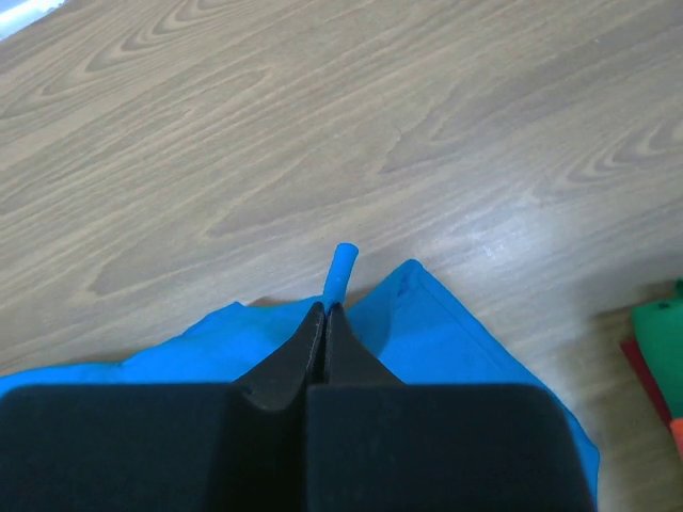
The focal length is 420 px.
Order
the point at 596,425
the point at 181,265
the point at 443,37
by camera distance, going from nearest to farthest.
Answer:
the point at 596,425 → the point at 443,37 → the point at 181,265

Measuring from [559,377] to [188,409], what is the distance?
27.1cm

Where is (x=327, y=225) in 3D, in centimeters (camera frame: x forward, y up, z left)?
(28.9, 2.2, 1.2)

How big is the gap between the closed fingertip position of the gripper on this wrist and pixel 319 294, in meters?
0.14

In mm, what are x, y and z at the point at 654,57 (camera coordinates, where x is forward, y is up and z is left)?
(257, 125, -192)

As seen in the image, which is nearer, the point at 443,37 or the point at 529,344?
the point at 529,344

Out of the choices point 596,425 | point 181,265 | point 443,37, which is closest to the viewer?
point 596,425

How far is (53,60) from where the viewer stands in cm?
34.3

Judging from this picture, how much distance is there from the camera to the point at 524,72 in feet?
0.89

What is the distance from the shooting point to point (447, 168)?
0.906 feet

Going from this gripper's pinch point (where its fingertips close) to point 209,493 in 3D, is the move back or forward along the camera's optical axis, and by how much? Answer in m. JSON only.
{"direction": "back", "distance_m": 0.114}

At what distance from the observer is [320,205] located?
0.29 meters

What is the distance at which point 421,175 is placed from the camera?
27.9 cm

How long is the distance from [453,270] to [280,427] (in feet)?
0.77

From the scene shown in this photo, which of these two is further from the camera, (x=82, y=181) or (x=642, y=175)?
(x=82, y=181)

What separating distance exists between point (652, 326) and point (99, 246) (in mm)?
365

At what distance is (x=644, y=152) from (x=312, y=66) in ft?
0.73

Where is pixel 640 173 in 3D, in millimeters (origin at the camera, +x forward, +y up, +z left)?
(254, 52, -182)

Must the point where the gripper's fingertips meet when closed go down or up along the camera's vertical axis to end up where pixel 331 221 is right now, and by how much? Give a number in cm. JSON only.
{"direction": "up", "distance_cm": 4.5}

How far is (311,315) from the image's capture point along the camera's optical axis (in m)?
0.13

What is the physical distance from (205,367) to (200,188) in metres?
0.13

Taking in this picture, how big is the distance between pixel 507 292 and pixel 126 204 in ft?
0.93

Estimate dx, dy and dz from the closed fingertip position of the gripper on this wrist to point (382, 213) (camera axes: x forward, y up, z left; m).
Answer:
(0.134, 0.049, -0.032)

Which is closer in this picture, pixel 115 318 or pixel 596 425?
pixel 596 425

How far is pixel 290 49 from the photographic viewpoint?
11.94 inches

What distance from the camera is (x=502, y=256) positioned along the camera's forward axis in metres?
0.27

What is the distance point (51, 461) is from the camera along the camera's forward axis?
0.03 metres
